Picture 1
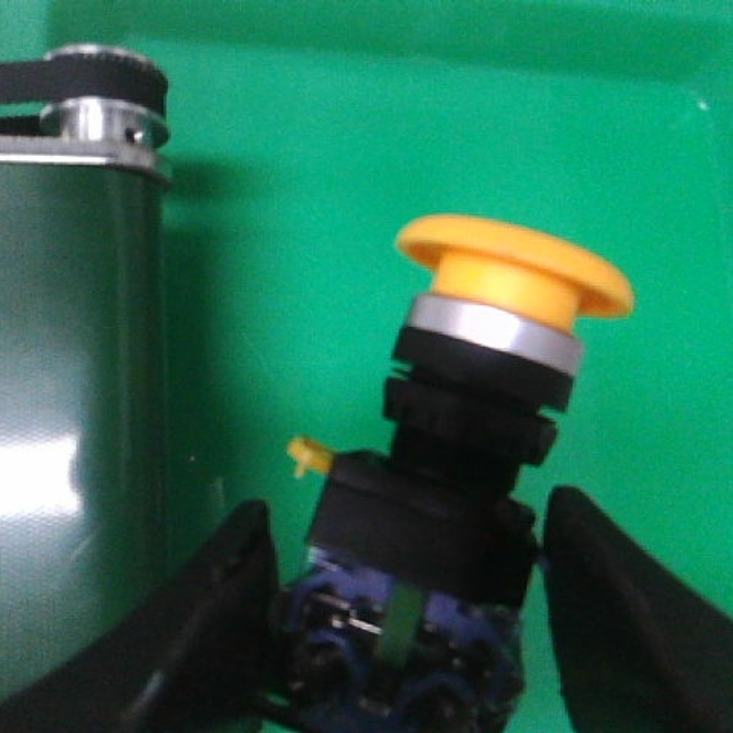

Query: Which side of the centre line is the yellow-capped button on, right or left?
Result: right
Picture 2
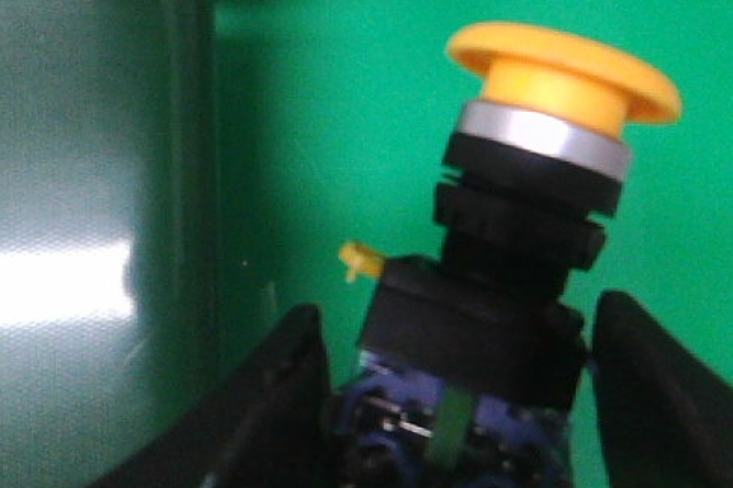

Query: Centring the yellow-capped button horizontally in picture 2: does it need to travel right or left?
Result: left
